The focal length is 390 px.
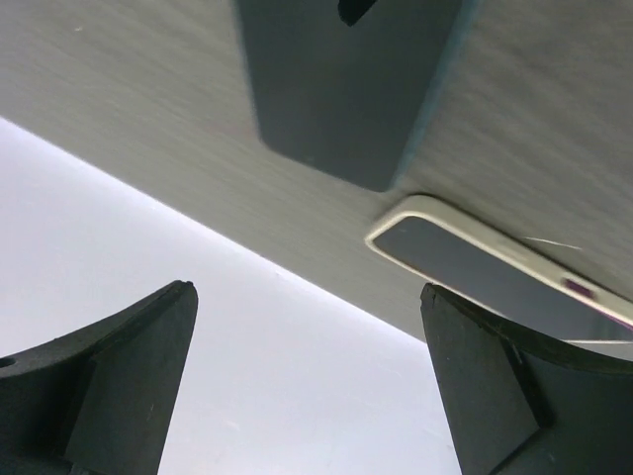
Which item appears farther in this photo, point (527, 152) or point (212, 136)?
point (212, 136)

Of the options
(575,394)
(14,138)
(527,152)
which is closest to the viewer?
(575,394)

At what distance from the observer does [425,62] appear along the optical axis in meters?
0.116

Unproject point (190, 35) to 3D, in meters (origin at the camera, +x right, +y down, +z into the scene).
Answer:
(-0.052, -0.084, 0.159)

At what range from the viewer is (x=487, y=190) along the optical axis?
0.169m

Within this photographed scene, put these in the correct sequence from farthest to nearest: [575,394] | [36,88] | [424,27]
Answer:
[36,88]
[424,27]
[575,394]

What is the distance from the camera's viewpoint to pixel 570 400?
0.064m

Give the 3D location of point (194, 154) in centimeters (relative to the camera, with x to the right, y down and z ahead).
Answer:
(-8.8, -6.0, 27.6)

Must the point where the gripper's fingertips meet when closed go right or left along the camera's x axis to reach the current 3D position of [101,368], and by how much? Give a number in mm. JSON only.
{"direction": "left", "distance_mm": 42}

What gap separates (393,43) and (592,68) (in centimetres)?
5.4

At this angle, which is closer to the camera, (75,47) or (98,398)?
(98,398)

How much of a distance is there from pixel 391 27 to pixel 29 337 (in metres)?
0.475

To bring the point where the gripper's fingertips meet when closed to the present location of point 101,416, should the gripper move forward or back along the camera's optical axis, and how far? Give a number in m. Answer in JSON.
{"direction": "back", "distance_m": 0.068}

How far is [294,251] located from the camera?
15.75 inches

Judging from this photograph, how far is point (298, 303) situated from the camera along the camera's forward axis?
1.660 feet

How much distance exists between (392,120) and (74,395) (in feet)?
0.417

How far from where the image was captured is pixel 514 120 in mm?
128

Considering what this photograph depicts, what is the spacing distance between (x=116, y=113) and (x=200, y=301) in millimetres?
259

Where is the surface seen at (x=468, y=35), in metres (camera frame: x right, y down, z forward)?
(0.042, -0.058, 0.108)

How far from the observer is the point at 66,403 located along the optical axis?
2.75 inches

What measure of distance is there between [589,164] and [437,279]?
5.40 inches

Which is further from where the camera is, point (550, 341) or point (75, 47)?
point (75, 47)

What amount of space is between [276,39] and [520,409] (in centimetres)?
12.9

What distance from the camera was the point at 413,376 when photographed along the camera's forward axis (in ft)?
1.773

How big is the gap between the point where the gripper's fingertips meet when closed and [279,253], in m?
0.291

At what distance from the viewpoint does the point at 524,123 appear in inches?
5.03

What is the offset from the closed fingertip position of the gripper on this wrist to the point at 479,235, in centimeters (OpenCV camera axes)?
(8.2, -2.0, 3.9)
